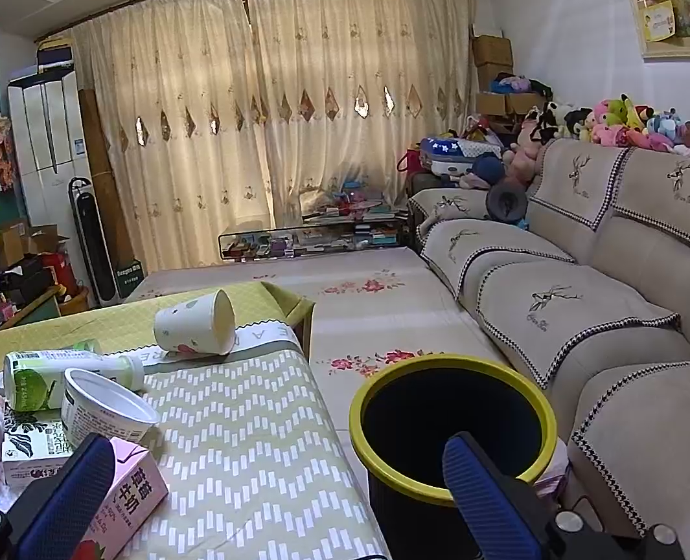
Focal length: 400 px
Seen from the camera, which is farther off, the surface at (172, 151) or the surface at (512, 263)? The surface at (172, 151).
how far is it the surface at (172, 151) to the surface at (522, 550)
Answer in feet. Approx. 10.1 feet.
When you look at this picture and think about how far things are from the camera, which would you say is nearer, the surface at (137, 53) or the surface at (457, 526)? The surface at (457, 526).
The surface at (522, 550) is it farther from camera than the surface at (466, 298)? No.
Calculate the distance from the surface at (137, 53) to the surface at (512, 263). Answer in feet. Approx. 9.3 feet.
